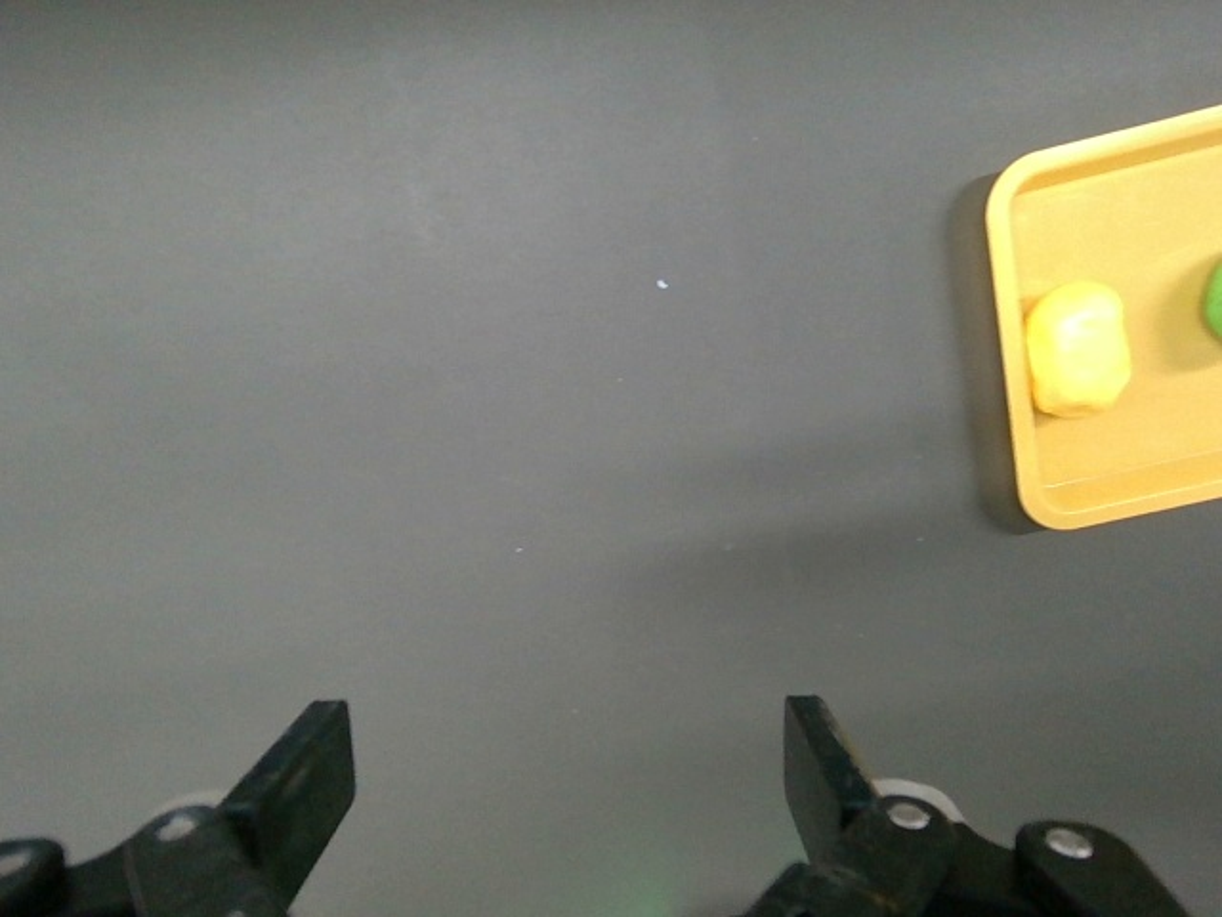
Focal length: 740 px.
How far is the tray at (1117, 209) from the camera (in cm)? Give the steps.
True span ≈ 26.1 cm
Edges: (1103, 136), (1103, 520)
Span in the image = 520 - 136 = 384 px
Depth = focal length × true span / span in the image = 740 × 26.1 / 384 = 50.3 cm
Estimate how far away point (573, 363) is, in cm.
53.5
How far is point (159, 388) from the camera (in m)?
0.543
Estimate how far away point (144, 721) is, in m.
0.607
